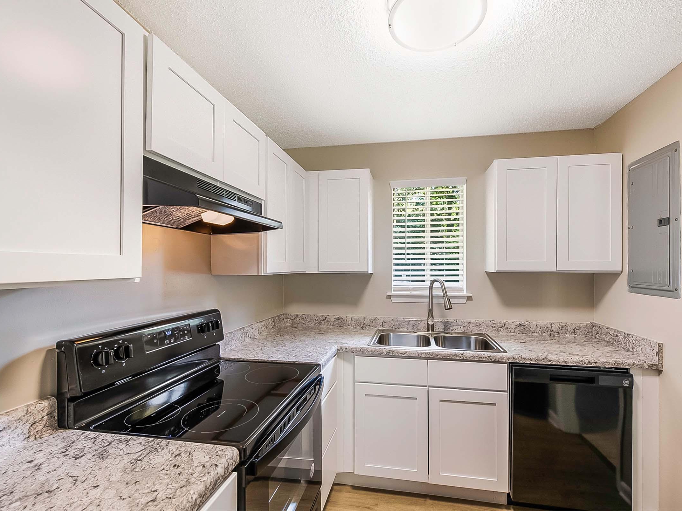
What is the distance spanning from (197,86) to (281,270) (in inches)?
44.3

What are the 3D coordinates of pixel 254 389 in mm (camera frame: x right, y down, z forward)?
(-358, 560, 1457)

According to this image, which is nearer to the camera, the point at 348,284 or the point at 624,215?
the point at 624,215

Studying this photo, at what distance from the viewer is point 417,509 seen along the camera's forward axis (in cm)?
201

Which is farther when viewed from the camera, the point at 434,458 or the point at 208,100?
the point at 434,458

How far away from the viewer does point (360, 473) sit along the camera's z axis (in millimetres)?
2126

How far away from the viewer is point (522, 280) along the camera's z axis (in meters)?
2.57

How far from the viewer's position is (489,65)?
1.68 metres

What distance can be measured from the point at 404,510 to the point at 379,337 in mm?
1020

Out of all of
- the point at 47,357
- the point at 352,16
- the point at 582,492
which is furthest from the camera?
the point at 582,492

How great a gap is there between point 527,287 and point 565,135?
114cm

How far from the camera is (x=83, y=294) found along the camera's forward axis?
1230mm

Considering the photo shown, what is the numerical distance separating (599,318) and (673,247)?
0.86 metres

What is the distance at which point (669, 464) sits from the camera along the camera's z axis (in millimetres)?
1745

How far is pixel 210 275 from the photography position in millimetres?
2020

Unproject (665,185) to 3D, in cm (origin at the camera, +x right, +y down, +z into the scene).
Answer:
(167, -36, 178)

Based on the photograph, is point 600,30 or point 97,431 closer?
point 97,431

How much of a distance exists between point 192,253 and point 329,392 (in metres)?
1.08

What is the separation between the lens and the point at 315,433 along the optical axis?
1646 millimetres

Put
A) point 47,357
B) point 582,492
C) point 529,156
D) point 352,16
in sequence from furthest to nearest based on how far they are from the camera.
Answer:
point 529,156 → point 582,492 → point 352,16 → point 47,357

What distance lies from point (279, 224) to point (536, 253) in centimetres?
169

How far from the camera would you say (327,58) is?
1634 mm

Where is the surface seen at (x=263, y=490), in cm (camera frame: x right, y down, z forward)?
(-24, 72, 107)
